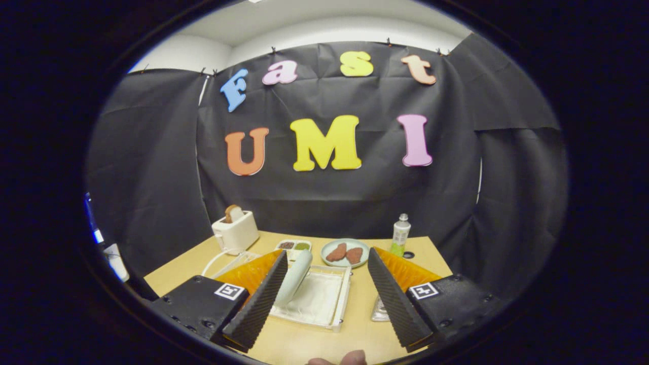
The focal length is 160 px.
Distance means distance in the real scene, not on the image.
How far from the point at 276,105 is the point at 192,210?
0.976 meters

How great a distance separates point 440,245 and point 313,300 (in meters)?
0.891

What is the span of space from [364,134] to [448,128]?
0.499m

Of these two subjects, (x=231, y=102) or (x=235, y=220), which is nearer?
(x=235, y=220)

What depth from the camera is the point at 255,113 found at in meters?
0.778

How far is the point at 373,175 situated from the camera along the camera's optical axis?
2.578 ft

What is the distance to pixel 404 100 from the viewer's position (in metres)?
0.685

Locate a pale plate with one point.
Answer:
[294,276]

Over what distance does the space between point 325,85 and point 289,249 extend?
939 mm

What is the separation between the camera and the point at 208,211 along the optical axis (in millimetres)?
947

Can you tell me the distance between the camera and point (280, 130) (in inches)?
31.17

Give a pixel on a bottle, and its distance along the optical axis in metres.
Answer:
(400, 234), 0.515 metres

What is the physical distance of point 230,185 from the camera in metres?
0.890

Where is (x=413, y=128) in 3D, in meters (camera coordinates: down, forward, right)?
(-0.340, 0.704, 0.430)

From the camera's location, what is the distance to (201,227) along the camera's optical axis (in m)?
0.887

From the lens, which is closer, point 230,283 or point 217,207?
point 230,283

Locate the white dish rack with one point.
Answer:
(332, 309)

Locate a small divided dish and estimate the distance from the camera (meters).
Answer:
(294, 246), 0.663 meters

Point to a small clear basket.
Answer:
(380, 310)

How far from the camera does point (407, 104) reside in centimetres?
68.7

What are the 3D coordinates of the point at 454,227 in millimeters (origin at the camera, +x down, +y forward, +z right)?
(297, 753, 776)

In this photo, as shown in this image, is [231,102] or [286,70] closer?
[286,70]
